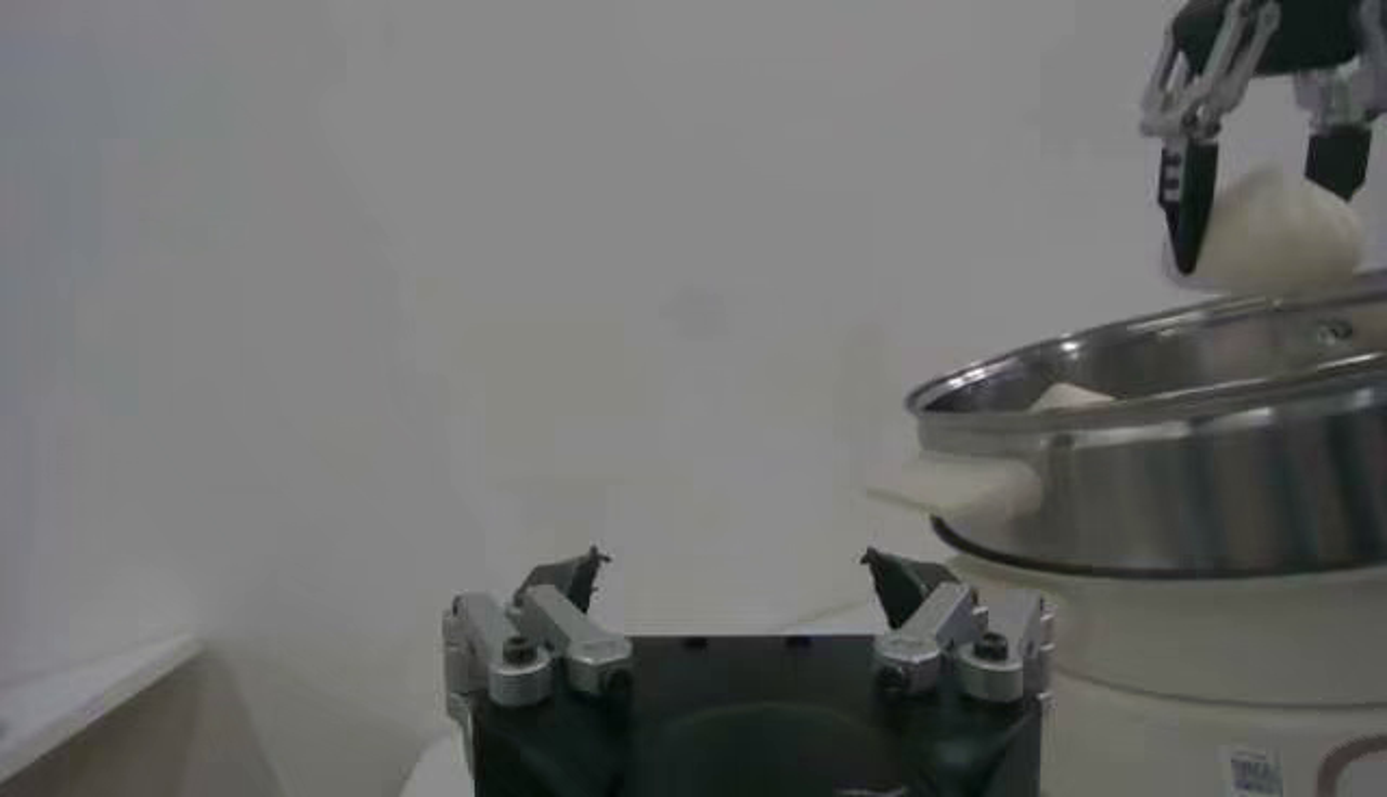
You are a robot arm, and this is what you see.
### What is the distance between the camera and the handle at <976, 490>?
307 mm.

